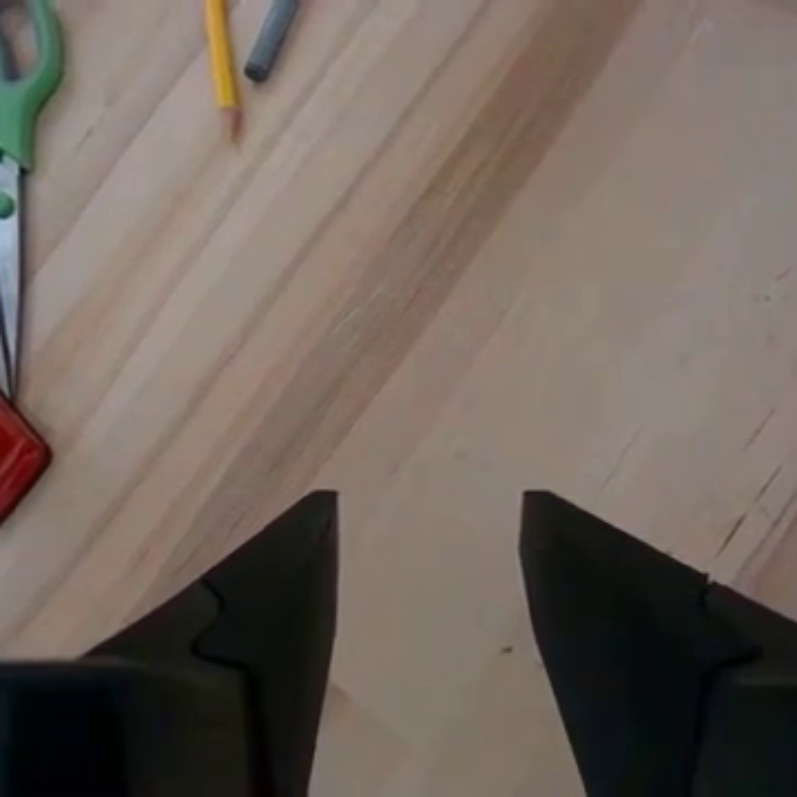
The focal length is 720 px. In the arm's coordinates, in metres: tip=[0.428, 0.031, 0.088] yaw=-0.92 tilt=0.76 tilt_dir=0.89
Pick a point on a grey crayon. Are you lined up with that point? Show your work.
Grey crayon: at (268, 43)
Where the gripper would land, going straight down: (492, 600)
Gap right in the picture ≈ -0.069 m
Gap up in the picture ≈ 0.203 m
Picture right, in the arm's axes = (cos(yaw), sin(yaw)) = (cos(-0.92), sin(-0.92)) = (0.606, -0.796)
Picture up, in the arm's axes = (-sin(yaw), cos(yaw)) = (0.796, 0.606)
Move = gap right * picture right + gap up * picture up = -0.069 * (0.606, -0.796) + 0.203 * (0.796, 0.606) = (0.120, 0.178) m
Goal = tip + move = (0.428, 0.031) + (0.120, 0.178) = (0.548, 0.209) m
Distance to move = sqrt(0.120^2 + 0.178^2) = 0.215 m
Lined up (within 0.02 m)? 0.215 >= 0.02, so no
